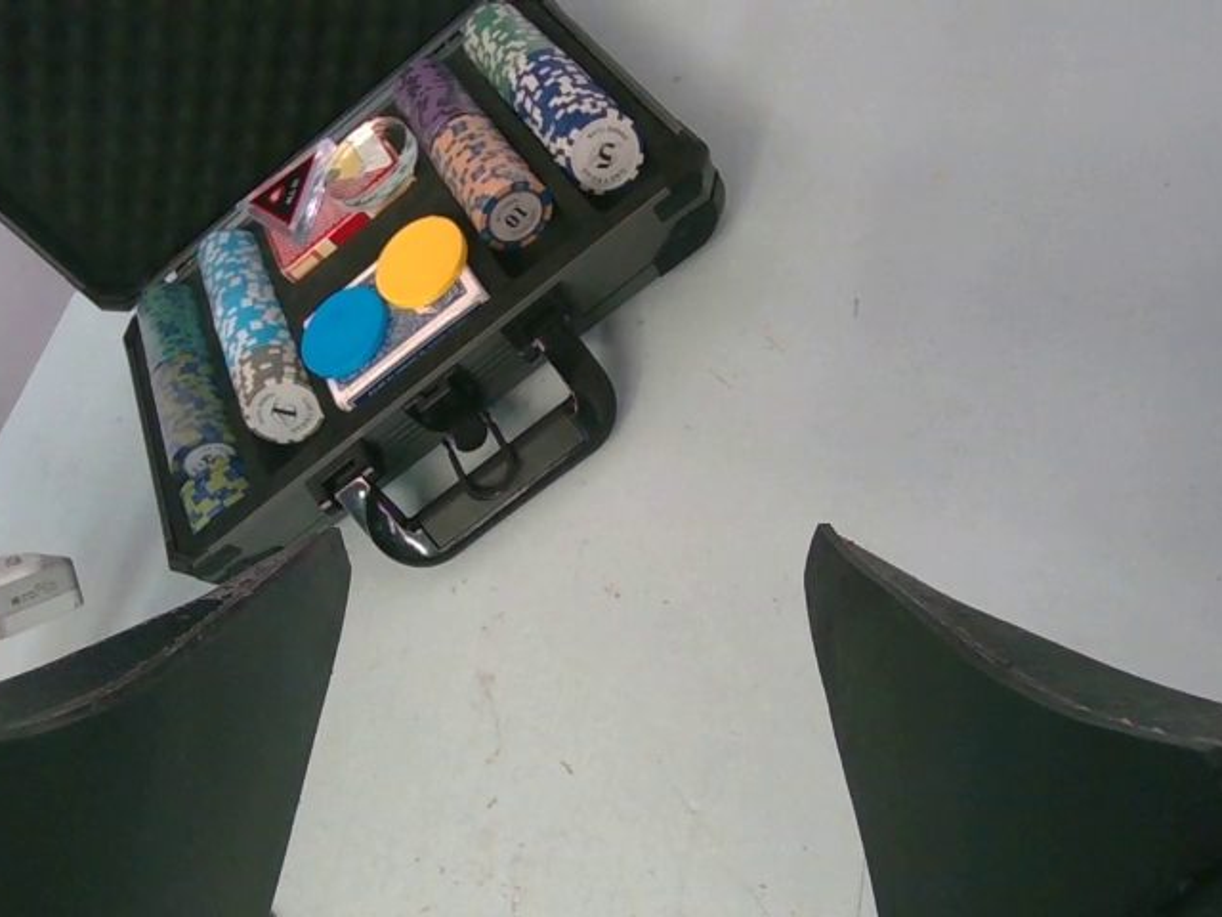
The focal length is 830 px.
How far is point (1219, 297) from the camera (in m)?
0.304
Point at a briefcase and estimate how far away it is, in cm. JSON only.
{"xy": [149, 128], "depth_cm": 48.5}
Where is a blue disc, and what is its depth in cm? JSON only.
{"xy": [346, 329], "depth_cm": 40.8}
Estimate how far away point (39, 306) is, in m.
0.724
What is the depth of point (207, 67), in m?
0.477
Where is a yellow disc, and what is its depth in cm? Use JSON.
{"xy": [424, 253], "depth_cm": 40.4}
